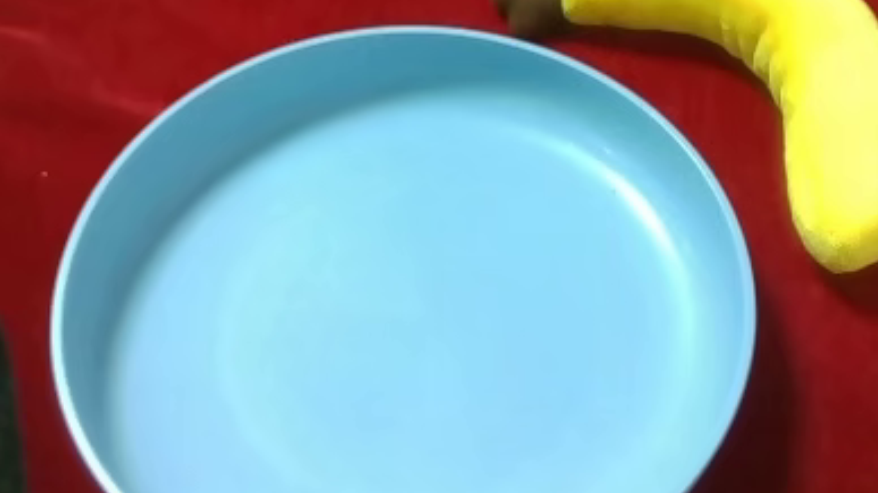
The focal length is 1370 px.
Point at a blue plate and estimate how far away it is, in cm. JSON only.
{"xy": [410, 304], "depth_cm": 44.4}
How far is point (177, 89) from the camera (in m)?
0.505
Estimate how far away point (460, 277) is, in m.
0.451
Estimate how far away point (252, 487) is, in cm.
39.7
